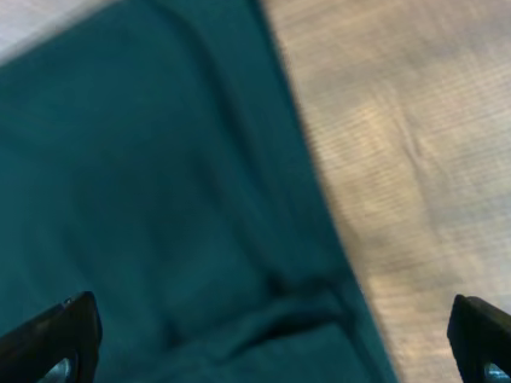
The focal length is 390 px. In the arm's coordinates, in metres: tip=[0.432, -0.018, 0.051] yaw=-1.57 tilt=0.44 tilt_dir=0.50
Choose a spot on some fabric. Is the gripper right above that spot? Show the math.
Fabric: pixel (109, 174)
Spot straight below the gripper: (318, 250)
Gap right in the picture ≈ -0.095 m
Gap up in the picture ≈ 0.028 m
Picture right, in the arm's axes = (cos(yaw), sin(yaw)) = (cos(-1.57), sin(-1.57)) = (0.001, -1.000)
Picture up, in the arm's axes = (-sin(yaw), cos(yaw)) = (1.000, 0.001)
Move = gap right · picture right + gap up · picture up = -0.095 · (0.001, -1.000) + 0.028 · (1.000, 0.001) = (0.028, 0.095) m
Goal = tip + move = (0.432, -0.018) + (0.028, 0.095) = (0.460, 0.077) m
Distance to move = √(0.028² + 0.095²) = 0.099 m
Lined up (within 0.02 m)? 0.099 ≥ 0.02, so no
